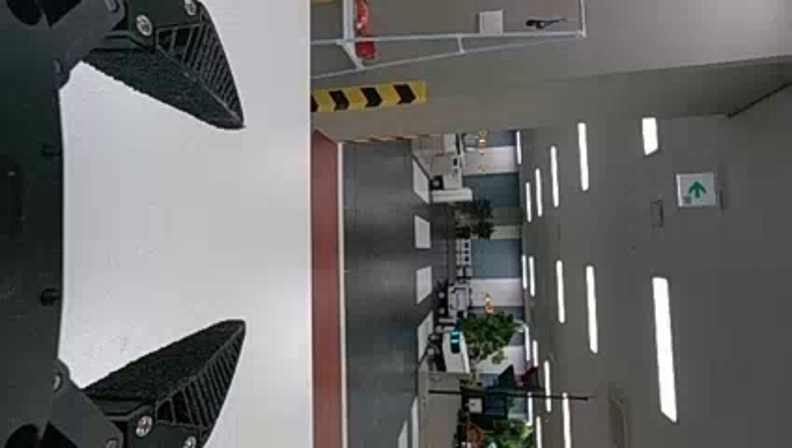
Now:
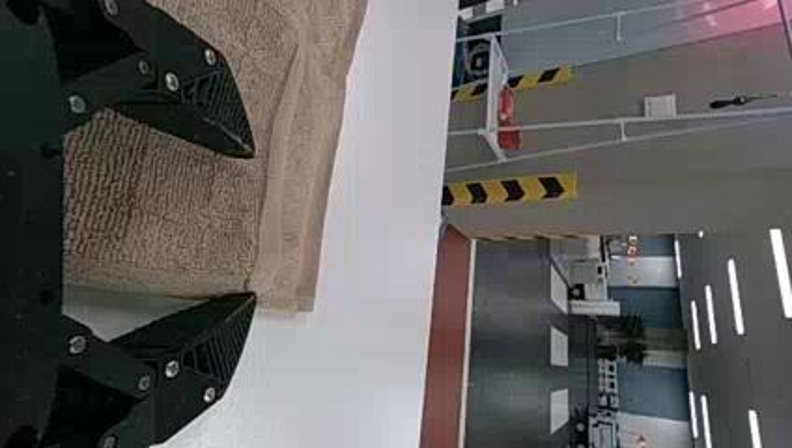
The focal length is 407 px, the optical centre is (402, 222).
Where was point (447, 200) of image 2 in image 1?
[313, 108]
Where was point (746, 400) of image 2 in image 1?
[555, 254]
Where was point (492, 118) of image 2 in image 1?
[348, 28]
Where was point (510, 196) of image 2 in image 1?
[370, 103]
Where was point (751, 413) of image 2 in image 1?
[558, 263]
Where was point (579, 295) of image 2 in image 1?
[439, 186]
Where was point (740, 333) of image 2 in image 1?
[556, 206]
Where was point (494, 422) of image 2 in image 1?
[369, 300]
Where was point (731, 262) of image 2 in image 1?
[553, 148]
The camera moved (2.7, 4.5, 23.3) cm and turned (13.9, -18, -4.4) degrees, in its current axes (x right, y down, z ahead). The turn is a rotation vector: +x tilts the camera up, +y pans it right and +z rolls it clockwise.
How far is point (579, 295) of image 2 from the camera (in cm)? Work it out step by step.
Match in image 1: (439, 186)
Lens distortion: small
With the camera's turn undone = (439, 186) rotated by (-13.9, 18, 4.4) degrees = (577, 296)
Parallax in x = 577 - 579 = -2 px, too small to triangulate
Depth by eye ≈ 839.6 cm
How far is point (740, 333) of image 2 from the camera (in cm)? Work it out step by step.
Match in image 1: (556, 206)
Lens distortion: small
With the camera's turn undone = (556, 206) rotated by (-13.9, 18, 4.4) degrees = (733, 334)
Parallax in x = 733 - 740 = -7 px, too small to triangulate
Depth by eye ≈ 650.4 cm
